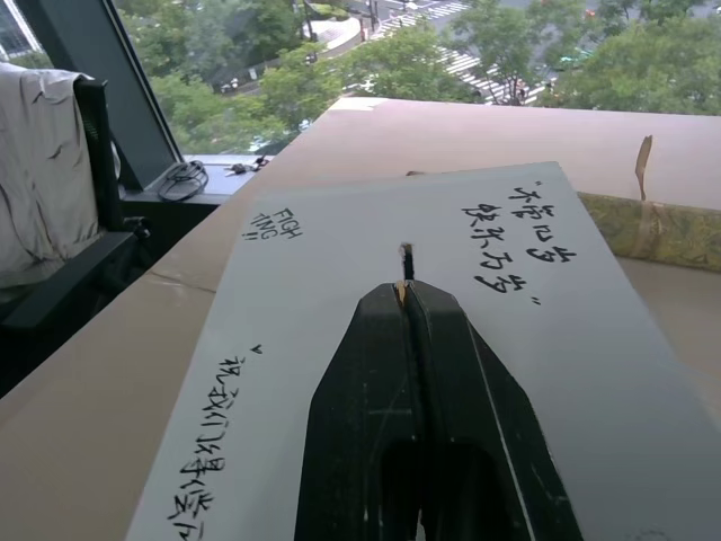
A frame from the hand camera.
Q: What's the distance to the spot at pixel (x=615, y=335) from the camera position?
A: 9.9 centimetres or so.
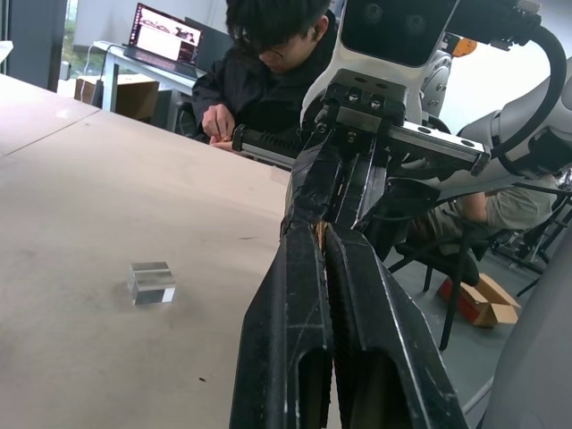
Q: What's the distance to the spot at pixel (x=350, y=293) from the camera position?
A: 6.4 centimetres or so.
